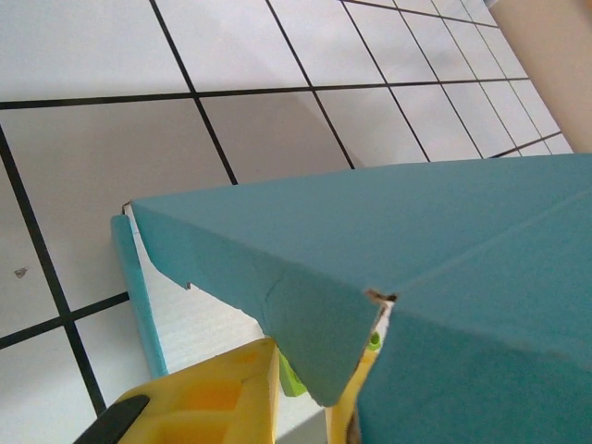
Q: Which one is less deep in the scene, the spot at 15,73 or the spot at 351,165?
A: the spot at 15,73
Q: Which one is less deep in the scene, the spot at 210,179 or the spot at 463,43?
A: the spot at 210,179
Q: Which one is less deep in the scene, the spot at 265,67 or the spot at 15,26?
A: the spot at 15,26
